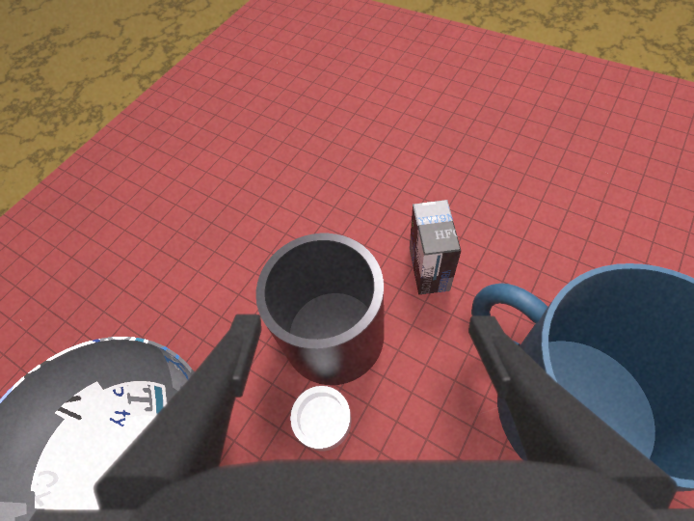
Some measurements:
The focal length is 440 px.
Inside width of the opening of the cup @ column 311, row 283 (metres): 0.06
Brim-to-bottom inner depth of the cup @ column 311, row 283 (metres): 0.07
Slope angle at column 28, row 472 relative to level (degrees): 48
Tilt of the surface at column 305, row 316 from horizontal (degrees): 0
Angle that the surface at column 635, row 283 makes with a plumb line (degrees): 0
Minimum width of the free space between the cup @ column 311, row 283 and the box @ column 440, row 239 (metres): 0.03
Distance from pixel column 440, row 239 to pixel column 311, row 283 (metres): 0.08
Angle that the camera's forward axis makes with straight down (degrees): 31
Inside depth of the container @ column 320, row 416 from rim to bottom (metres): 0.01
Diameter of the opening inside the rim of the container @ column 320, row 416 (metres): 0.03
